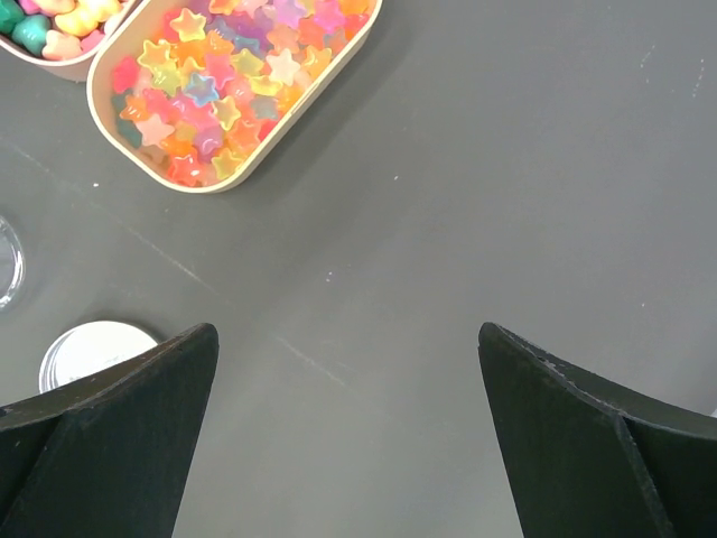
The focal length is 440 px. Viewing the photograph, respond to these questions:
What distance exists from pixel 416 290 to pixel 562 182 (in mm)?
141

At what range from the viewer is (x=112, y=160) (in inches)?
11.49

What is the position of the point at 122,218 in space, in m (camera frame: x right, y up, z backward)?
(-0.161, 0.037, -0.297)

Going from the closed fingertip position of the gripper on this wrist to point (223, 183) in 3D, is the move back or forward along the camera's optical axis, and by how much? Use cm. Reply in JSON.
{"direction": "forward", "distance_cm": 11.2}

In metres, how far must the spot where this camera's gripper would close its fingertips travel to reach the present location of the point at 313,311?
0.18

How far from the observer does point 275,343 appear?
322 millimetres

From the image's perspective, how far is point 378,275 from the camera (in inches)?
12.84

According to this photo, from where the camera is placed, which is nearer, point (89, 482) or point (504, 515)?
point (89, 482)

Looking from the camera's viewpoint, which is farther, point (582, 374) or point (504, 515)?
point (504, 515)

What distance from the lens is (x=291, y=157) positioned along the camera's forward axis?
0.31 m

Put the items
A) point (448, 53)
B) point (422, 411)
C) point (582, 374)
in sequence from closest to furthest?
point (582, 374) → point (448, 53) → point (422, 411)

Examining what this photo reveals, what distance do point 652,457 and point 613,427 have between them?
0.01m

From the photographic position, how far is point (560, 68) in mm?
325

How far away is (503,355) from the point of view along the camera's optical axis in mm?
126

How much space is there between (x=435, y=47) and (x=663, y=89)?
0.19 metres

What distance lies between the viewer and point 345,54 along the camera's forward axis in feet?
0.87

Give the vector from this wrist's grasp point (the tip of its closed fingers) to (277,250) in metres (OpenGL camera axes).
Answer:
(-0.054, 0.036, -0.165)

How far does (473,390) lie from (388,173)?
0.597 ft

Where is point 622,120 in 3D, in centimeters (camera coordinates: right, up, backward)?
(20.5, 11.8, -33.7)

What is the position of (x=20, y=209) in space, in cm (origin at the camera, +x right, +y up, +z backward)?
(-22.4, 4.2, -28.8)

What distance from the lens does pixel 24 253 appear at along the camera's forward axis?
0.955ft

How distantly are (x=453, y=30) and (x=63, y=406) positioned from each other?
1.078 ft

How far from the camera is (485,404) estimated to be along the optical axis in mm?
351

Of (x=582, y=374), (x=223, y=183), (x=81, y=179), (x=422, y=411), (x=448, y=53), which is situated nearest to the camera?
(x=582, y=374)

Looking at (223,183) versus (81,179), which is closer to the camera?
(223,183)

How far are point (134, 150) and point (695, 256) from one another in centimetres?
43.2

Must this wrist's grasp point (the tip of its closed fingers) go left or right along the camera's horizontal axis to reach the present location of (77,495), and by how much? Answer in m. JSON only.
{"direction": "left", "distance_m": 0.044}
